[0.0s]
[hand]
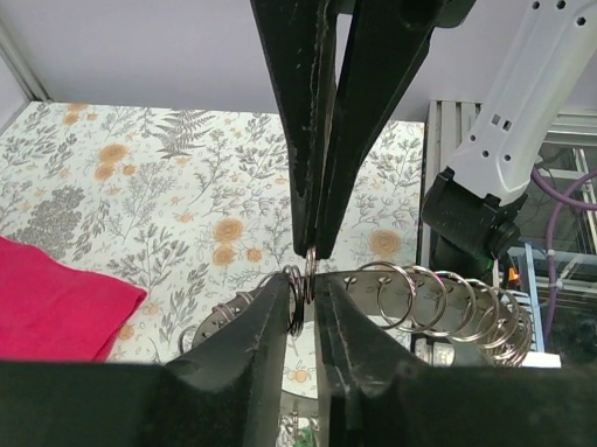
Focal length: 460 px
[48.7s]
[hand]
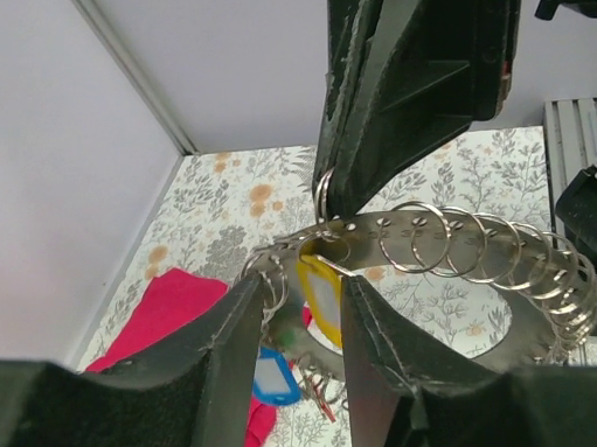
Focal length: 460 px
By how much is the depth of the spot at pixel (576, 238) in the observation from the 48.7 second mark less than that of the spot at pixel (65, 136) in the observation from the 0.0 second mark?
23 centimetres
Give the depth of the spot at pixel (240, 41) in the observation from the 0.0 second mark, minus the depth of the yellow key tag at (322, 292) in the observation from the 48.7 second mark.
56 centimetres
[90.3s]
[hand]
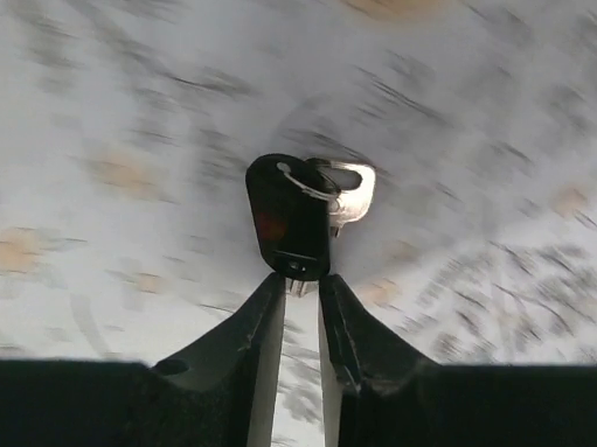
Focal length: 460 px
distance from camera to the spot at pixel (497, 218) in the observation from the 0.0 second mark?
40 centimetres
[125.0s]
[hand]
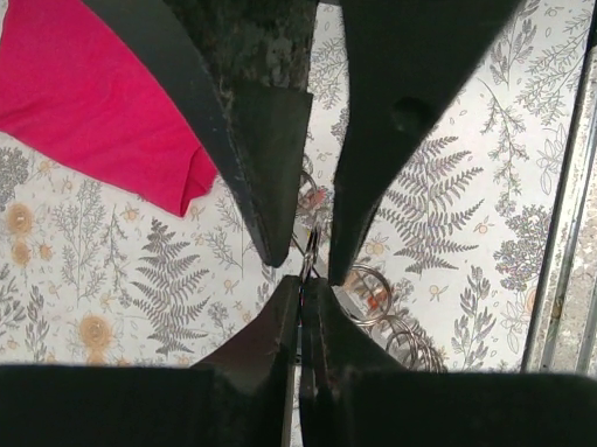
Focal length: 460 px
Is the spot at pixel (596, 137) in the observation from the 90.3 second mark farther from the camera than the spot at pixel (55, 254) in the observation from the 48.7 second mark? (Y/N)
N
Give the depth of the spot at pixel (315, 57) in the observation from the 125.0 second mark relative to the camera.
45 centimetres
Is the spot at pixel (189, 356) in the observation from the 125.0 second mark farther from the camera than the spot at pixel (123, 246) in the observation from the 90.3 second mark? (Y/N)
Y
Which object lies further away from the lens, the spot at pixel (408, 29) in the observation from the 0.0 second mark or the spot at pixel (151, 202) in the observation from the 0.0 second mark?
The spot at pixel (151, 202) in the observation from the 0.0 second mark
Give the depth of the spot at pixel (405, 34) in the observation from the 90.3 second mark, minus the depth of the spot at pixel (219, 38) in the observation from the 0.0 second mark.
-61 centimetres
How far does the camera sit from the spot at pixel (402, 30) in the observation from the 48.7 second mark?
13 centimetres
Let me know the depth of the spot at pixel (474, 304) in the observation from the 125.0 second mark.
42 centimetres
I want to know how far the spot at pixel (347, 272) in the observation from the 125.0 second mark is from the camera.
13 centimetres
